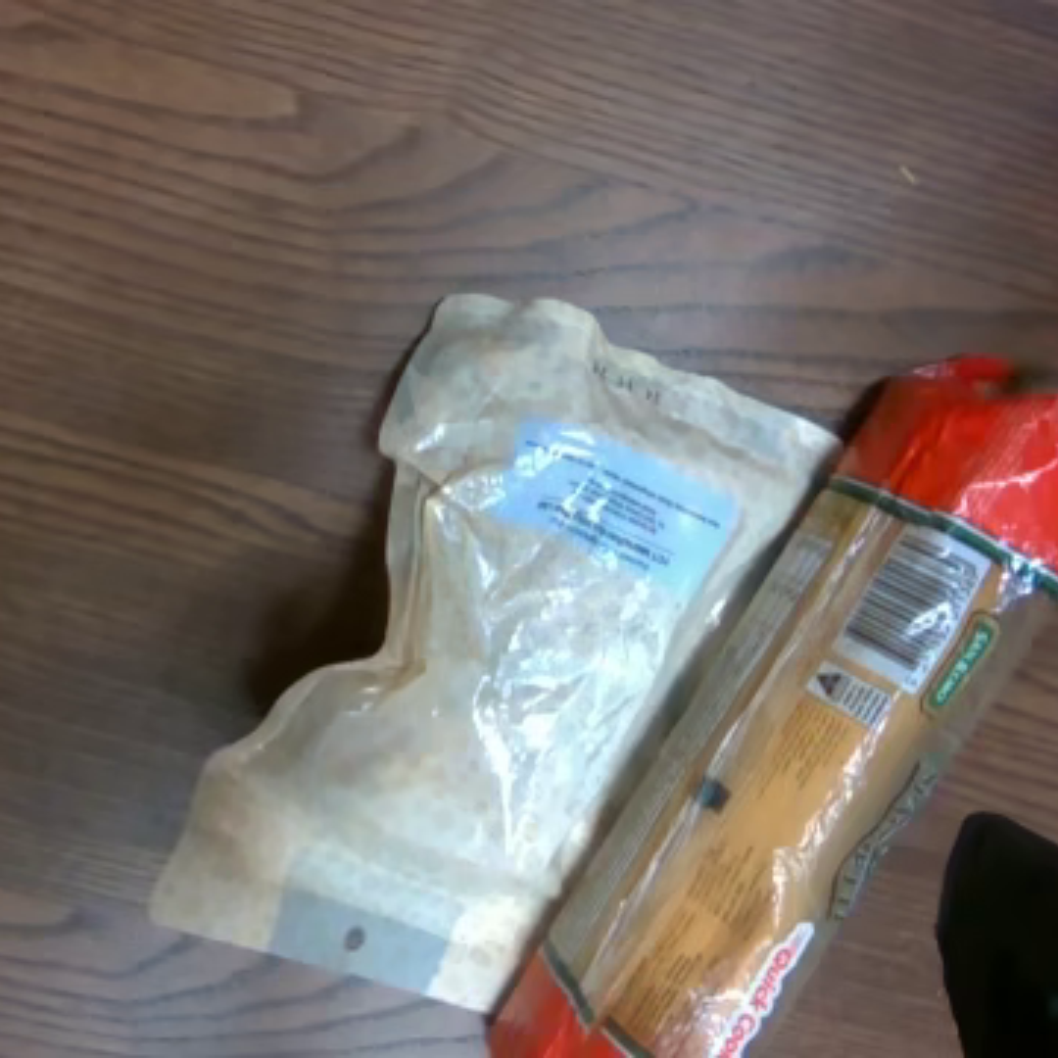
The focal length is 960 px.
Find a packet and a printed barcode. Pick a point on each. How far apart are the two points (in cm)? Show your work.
Packet: at (601, 480), depth ≈ 28.5 cm
Printed barcode: at (912, 606), depth ≈ 27.1 cm
Offset across the image ≈ 9.4 cm
Depth offset = 28.5 − 27.1 = 1.4 cm
Total distance = √(offset across the image² + depth offset²) = √(9.4² + 1.4²) = 9.5 cm
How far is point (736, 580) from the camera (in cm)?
30.9
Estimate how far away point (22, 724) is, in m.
0.327
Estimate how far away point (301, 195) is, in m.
0.308
